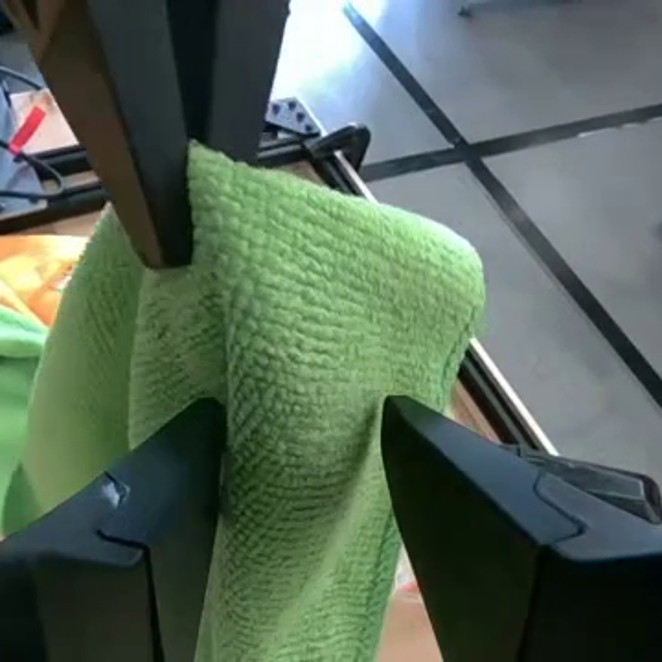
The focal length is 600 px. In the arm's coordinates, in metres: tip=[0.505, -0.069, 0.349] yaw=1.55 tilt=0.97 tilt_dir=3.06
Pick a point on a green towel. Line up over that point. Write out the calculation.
Green towel: pixel (313, 319)
Where the gripper would land: (316, 429)
Gap right in the image: about -0.004 m
Gap up in the image: about 0.009 m
Image right, in the arm's axes = (cos(yaw), sin(yaw)) = (cos(1.55), sin(1.55)) = (0.021, 1.000)
Image up, in the arm's axes = (-sin(yaw), cos(yaw)) = (-1.000, 0.021)
Move = gap right * image right + gap up * image up = -0.004 * (0.021, 1.000) + 0.009 * (-1.000, 0.021) = (-0.009, -0.004) m
New position = tip + move = (0.505, -0.069) + (-0.009, -0.004) = (0.496, -0.073) m
Distance to move = sqrt((-0.009)^2 + (-0.004)^2) = 0.010 m
Already lined up (within 0.02 m)? 0.010 < 0.02, so yes
